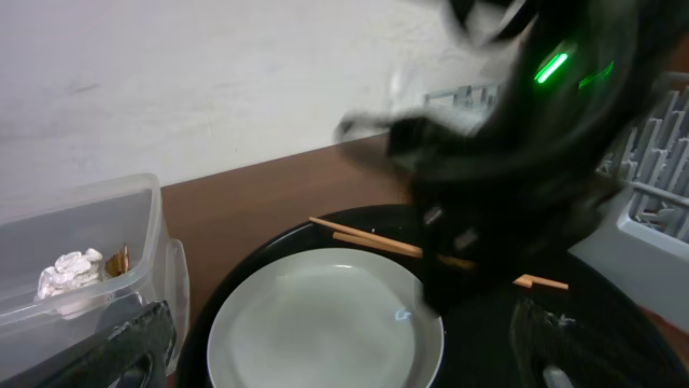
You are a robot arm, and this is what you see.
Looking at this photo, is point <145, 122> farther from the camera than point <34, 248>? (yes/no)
yes
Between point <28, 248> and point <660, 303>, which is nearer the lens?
point <660, 303>
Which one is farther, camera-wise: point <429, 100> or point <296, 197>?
point <429, 100>
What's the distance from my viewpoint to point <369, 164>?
24 inches
